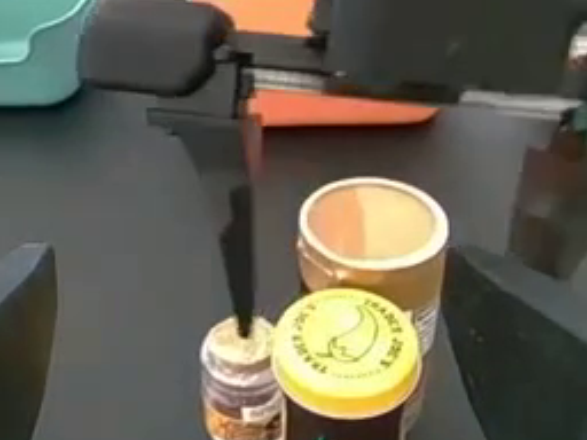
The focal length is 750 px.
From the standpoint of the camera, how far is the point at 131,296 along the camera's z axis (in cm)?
43.4

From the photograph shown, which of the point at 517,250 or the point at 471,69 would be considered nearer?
the point at 471,69

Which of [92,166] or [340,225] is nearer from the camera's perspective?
[340,225]

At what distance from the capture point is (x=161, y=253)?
18.24 inches

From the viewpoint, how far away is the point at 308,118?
566 millimetres

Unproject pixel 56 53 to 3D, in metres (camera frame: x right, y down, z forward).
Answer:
(-0.192, -0.134, 0.573)

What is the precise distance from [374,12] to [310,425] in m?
0.156

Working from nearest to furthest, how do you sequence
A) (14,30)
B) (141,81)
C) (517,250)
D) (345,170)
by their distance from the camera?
(141,81) < (517,250) < (345,170) < (14,30)

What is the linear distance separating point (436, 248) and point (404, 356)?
0.054 metres

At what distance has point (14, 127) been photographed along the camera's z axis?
57.9 cm

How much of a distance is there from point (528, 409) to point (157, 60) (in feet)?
0.489

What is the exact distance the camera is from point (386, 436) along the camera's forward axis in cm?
26.8

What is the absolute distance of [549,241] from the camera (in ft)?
0.748

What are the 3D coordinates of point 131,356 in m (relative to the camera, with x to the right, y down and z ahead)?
(-0.087, 0.073, 0.398)

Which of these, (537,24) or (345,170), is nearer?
(537,24)

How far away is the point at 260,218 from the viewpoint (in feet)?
1.616

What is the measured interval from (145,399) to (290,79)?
0.706 feet

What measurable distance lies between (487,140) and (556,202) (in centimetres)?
35.3

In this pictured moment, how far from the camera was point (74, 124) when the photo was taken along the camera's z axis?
1.909 feet

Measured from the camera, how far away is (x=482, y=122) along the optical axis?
58.4cm

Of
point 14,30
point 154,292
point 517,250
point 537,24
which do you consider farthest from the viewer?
point 14,30

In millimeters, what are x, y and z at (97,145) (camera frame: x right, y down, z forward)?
(-152, -57, 558)

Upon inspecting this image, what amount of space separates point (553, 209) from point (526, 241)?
0.045 ft
